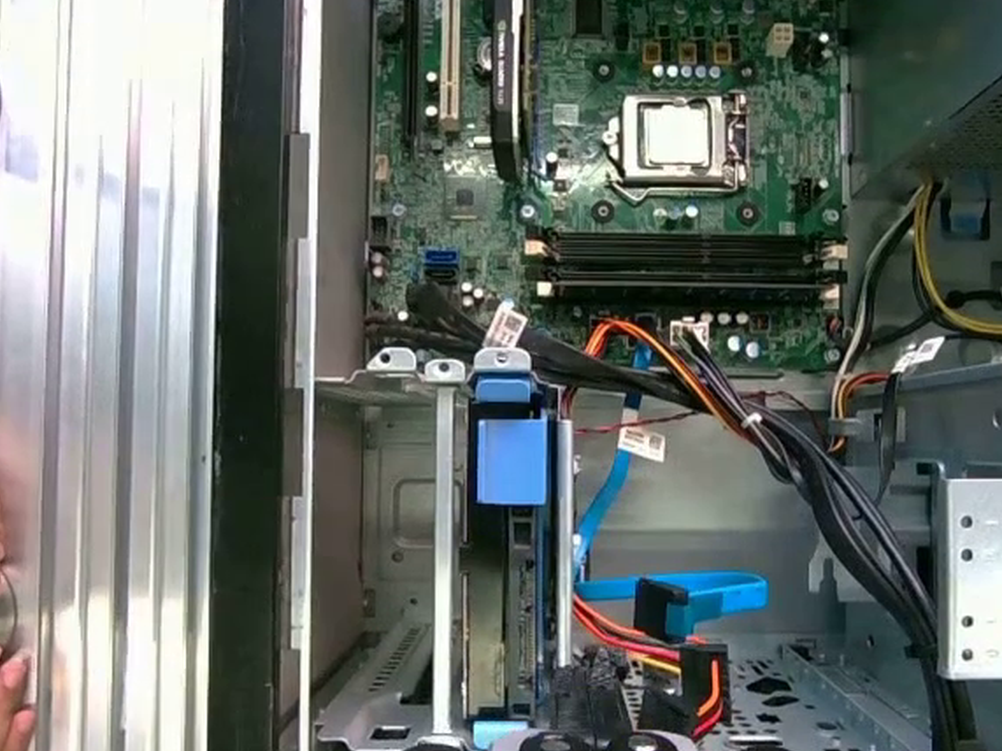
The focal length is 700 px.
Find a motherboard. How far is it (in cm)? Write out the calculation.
Location: (592, 157)
Endpoints: (374, 182), (843, 182)
Apparent size = 843 - 374 = 469 px
Real size ≈ 24.3 cm
Distance = focal length × real size / apparent size = 700 × 24.3 / 469 = 36.3 cm
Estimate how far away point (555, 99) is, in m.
0.361
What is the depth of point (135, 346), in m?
0.374
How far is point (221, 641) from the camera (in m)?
0.195
